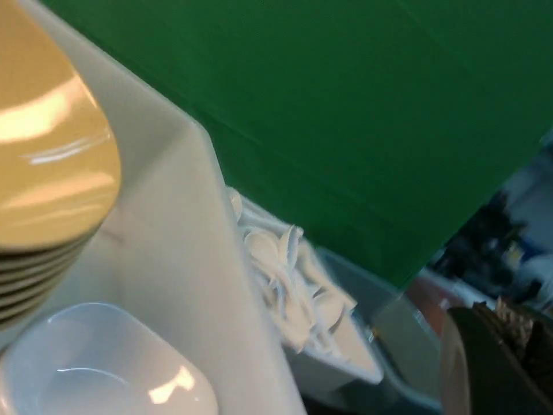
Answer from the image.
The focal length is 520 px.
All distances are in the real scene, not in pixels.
d(pixel (415, 183), pixel (48, 51)): 0.603 metres
pixel (307, 138) depth beyond pixel (141, 89): 0.148 metres
pixel (480, 85) depth: 0.750 metres
camera depth of pixel (415, 183): 0.835 metres
range pixel (299, 270) to pixel (347, 169): 0.192 metres
pixel (299, 270) z-depth: 0.694 metres
3D distance between pixel (480, 85) and pixel (141, 89): 0.474 metres
